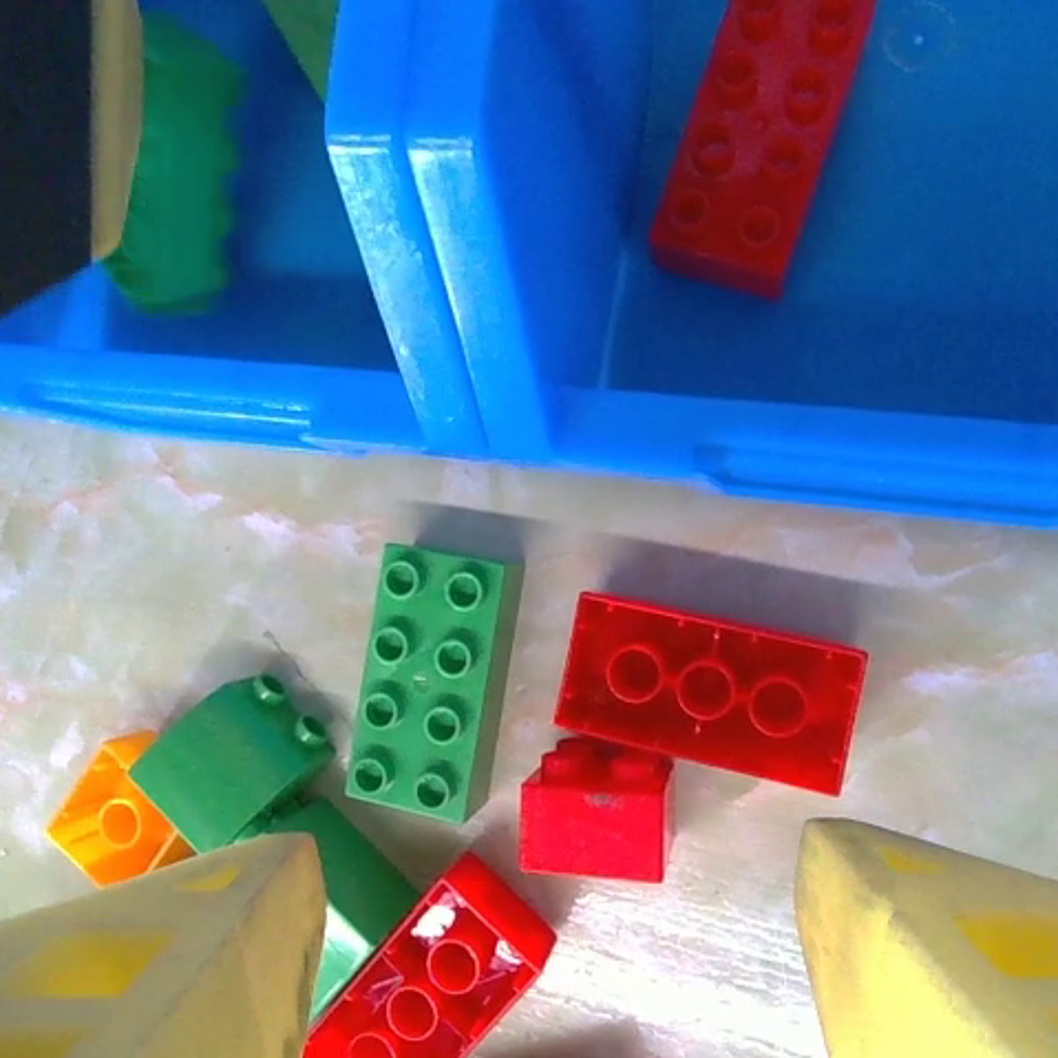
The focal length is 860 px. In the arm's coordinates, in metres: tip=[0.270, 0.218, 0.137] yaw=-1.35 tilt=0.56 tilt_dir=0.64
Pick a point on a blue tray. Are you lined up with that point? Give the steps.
Blue tray: pixel (1001, 336)
Where the gripper would land: (672, 723)
Error right in the image ≈ 0.077 m
Error up in the image ≈ 0.085 m
Image right, in the arm's axes = (cos(yaw), sin(yaw)) = (cos(-1.35), sin(-1.35)) = (0.219, -0.976)
Image up, in the arm's axes = (-sin(yaw), cos(yaw)) = (0.976, 0.219)
Move = error right · image right + error up · image up = 0.077 · (0.219, -0.976) + 0.085 · (0.976, 0.219) = (0.100, -0.057) m
New position = tip + move = (0.270, 0.218) + (0.100, -0.057) = (0.370, 0.161) m
Length of the move = √(0.100² + (-0.057)²) = 0.115 m
Lined up (within 0.02 m)? 0.115 ≥ 0.02, so no
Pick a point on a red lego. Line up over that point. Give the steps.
Red lego: pixel (785, 60)
Where the gripper would land: (672, 723)
Error right in the image ≈ 0.031 m
Error up in the image ≈ 0.148 m
Image right, in the arm's axes = (cos(yaw), sin(yaw)) = (cos(-1.35), sin(-1.35)) = (0.219, -0.976)
Image up, in the arm's axes = (-sin(yaw), cos(yaw)) = (0.976, 0.219)
Move = error right · image right + error up · image up = 0.031 · (0.219, -0.976) + 0.148 · (0.976, 0.219) = (0.151, 0.002) m
New position = tip + move = (0.270, 0.218) + (0.151, 0.002) = (0.421, 0.220) m
Length of the move = √(0.151² + 0.002²) = 0.151 m
Lined up already (within 0.02 m)? 0.151 ≥ 0.02, so no
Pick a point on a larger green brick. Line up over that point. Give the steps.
Larger green brick: pixel (372, 895)
Where the gripper would land: (672, 723)
Error right in the image ≈ -0.075 m
Error up in the image ≈ -0.044 m
Image right, in the arm's axes = (cos(yaw), sin(yaw)) = (cos(-1.35), sin(-1.35)) = (0.219, -0.976)
Image up, in the arm's axes = (-sin(yaw), cos(yaw)) = (0.976, 0.219)
Move = error right · image right + error up · image up = -0.075 · (0.219, -0.976) + (-0.044) · (0.976, 0.219) = (-0.059, 0.064) m
New position = tip + move = (0.270, 0.218) + (-0.059, 0.064) = (0.211, 0.282) m
Length of the move = √((-0.059)² + 0.064²) = 0.087 m
Lined up already (within 0.02 m)? 0.087 ≥ 0.02, so no
